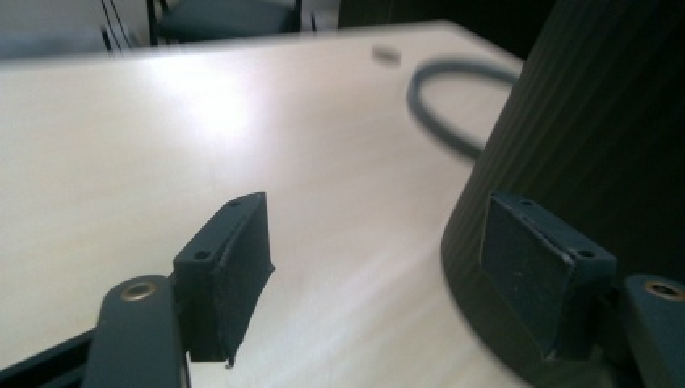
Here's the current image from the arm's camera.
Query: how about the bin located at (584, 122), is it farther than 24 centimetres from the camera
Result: No.
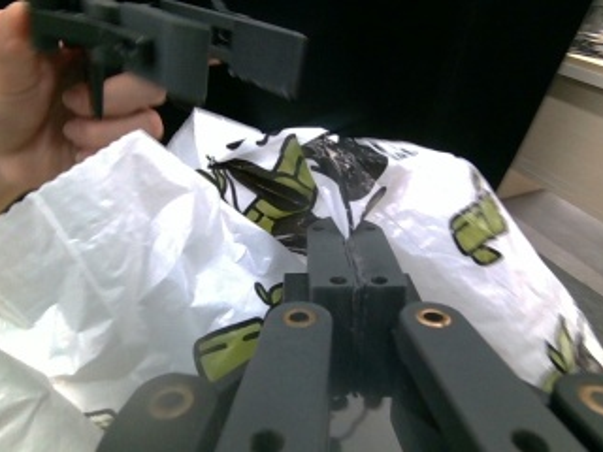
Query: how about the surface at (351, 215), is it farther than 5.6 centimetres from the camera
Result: Yes.
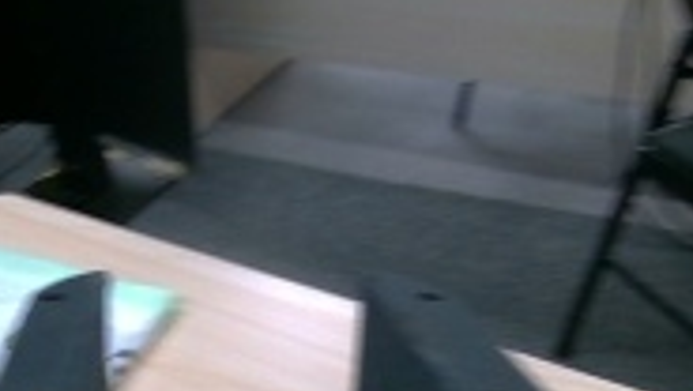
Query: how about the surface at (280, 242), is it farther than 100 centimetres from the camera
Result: Yes.
